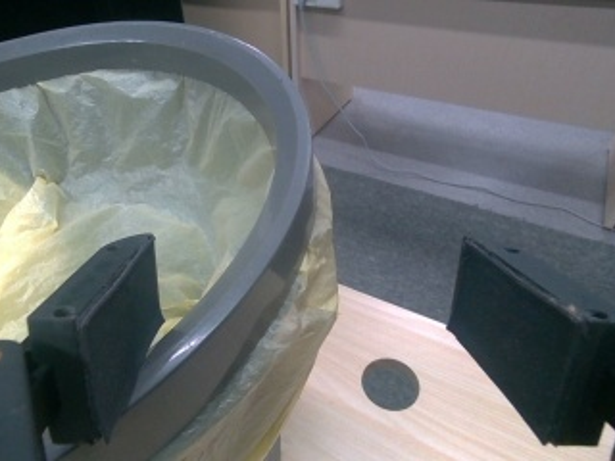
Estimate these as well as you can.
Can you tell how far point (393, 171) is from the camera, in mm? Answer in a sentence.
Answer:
From the viewpoint of this photo, point (393, 171) is 1733 millimetres away.
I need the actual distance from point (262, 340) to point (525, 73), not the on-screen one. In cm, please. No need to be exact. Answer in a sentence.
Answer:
From point (262, 340) to point (525, 73) it is 146 centimetres.
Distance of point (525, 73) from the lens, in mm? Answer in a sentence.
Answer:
The z-distance from the camera to point (525, 73) is 1311 millimetres.
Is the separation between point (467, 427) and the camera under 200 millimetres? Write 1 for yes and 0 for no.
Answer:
0
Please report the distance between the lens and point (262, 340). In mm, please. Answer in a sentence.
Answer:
The z-distance from the camera to point (262, 340) is 101 millimetres.
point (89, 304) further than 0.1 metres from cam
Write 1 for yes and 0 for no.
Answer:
0
